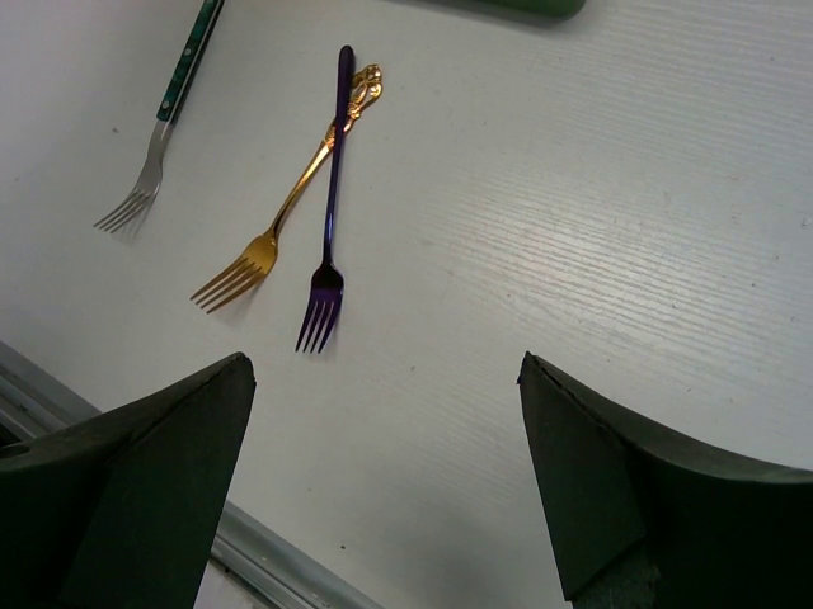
To be in line with the teal-handled fork at <140, 199>, the fingertips should slide 21.0 cm left.
To be in line with the purple fork at <328, 282>, the fingertips should slide 4.6 cm left.
To be in line with the gold fork at <252, 265>, the fingertips should slide 10.4 cm left.
